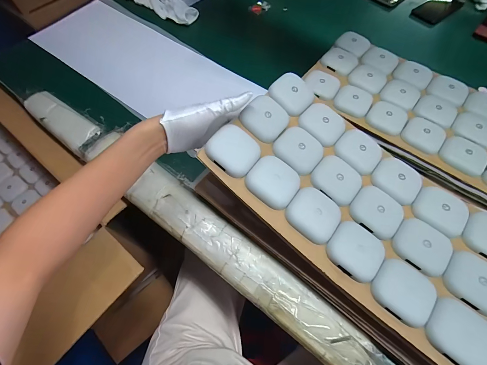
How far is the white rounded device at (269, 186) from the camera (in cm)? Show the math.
Edges: (253, 166), (293, 197)
Physical size ≈ 6.9 cm
Apparent size = √((293 - 253)² + (197 - 166)²) = 51 px
Focal length ≈ 250 px
Depth = focal length × physical size / apparent size = 250 × 6.9 / 51 = 33.8 cm
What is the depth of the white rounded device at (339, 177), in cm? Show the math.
Edges: (316, 165), (355, 195)
Physical size ≈ 6.9 cm
Apparent size = √((355 - 316)² + (195 - 165)²) = 49 px
Depth = focal length × physical size / apparent size = 250 × 6.9 / 49 = 35.2 cm
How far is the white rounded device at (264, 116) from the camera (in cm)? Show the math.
Edges: (248, 104), (281, 132)
Physical size ≈ 6.5 cm
Apparent size = √((281 - 248)² + (132 - 104)²) = 43 px
Depth = focal length × physical size / apparent size = 250 × 6.5 / 43 = 37.8 cm
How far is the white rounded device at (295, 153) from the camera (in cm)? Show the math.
Edges: (280, 135), (317, 164)
Physical size ≈ 6.8 cm
Apparent size = √((317 - 280)² + (164 - 135)²) = 47 px
Depth = focal length × physical size / apparent size = 250 × 6.8 / 47 = 36.2 cm
